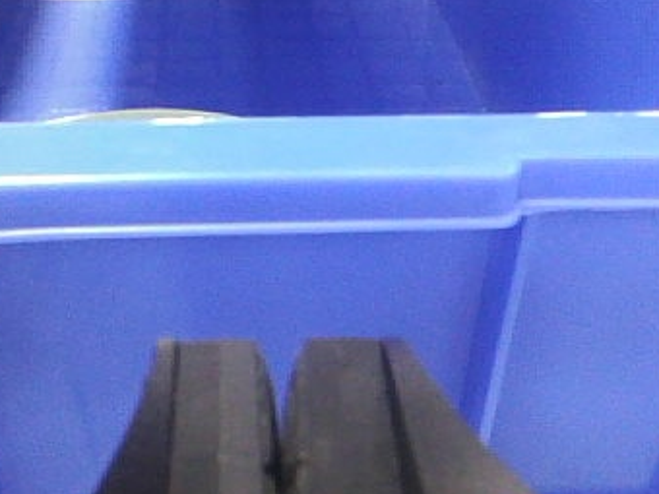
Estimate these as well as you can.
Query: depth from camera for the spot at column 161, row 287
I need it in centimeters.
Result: 21.3 centimeters or so.
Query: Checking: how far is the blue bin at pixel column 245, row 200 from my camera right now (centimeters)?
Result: 18.8 centimeters, roughly.
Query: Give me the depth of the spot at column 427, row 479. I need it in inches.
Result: It's 3.3 inches away.
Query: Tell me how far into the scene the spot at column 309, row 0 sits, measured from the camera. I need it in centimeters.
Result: It's 63.6 centimeters away.
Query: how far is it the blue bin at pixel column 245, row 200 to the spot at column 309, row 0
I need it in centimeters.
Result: Roughly 47.4 centimeters in a straight line.
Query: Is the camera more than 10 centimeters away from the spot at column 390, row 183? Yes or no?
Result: yes
